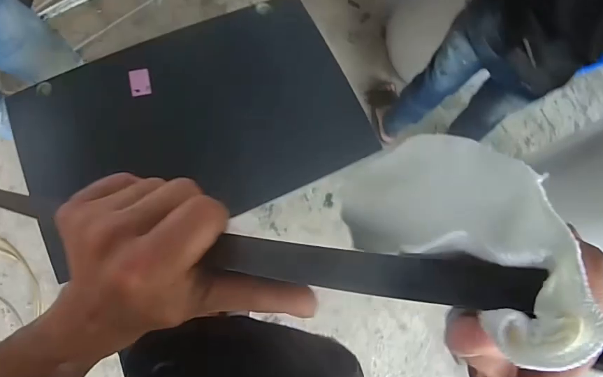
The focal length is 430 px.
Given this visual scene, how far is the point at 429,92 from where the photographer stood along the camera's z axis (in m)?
1.228

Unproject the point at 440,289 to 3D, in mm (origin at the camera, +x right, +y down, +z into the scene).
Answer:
(55, 38, 157)

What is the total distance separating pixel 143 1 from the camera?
146.4 cm

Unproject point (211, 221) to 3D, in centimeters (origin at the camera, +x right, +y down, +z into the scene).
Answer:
(-4.1, 1.5, 19.4)

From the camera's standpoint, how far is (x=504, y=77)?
0.952 m

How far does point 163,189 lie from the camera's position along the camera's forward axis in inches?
8.19

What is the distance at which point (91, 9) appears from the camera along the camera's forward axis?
160.6cm

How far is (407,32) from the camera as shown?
1.532 m

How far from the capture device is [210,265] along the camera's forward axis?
0.206 meters

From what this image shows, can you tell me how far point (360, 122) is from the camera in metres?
0.920

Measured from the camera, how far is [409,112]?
1.365 m
